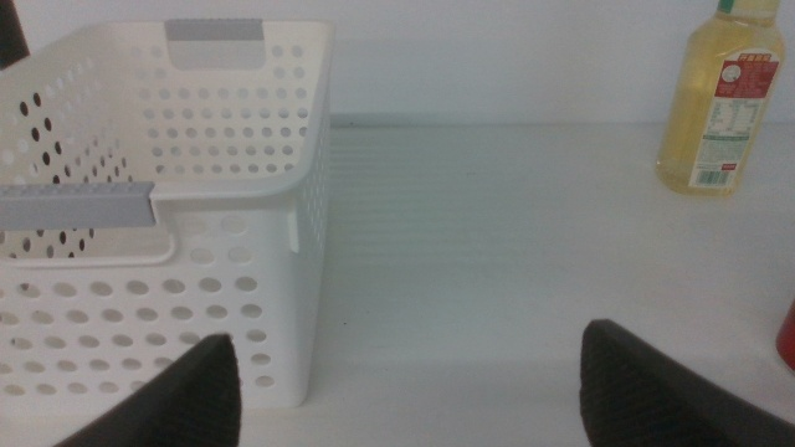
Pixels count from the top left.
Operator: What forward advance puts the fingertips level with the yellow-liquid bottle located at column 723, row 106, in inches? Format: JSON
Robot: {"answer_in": 13.9}
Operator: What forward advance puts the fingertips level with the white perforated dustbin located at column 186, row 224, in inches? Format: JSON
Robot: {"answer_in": 4.6}
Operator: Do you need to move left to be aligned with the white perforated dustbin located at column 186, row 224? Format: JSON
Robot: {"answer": true}
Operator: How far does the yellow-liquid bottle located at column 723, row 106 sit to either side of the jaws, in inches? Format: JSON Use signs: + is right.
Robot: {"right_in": 10.0}
